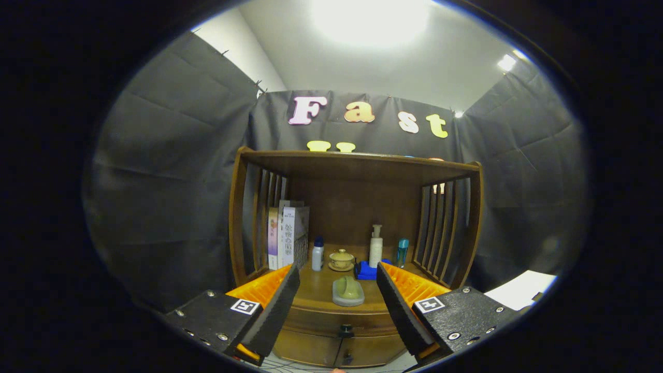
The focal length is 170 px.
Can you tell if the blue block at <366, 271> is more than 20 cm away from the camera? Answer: Yes.
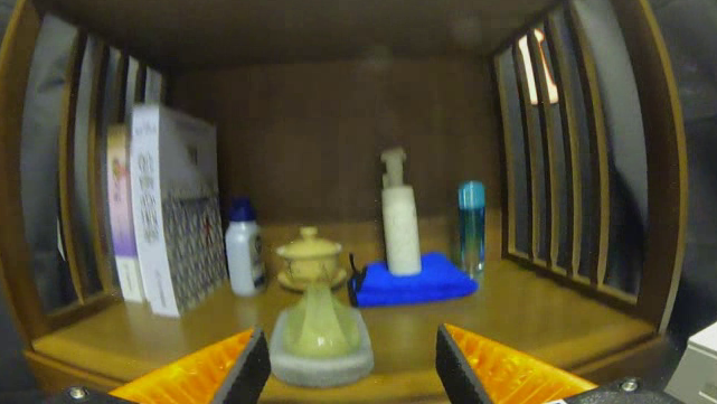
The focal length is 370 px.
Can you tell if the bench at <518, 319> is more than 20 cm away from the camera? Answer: Yes.
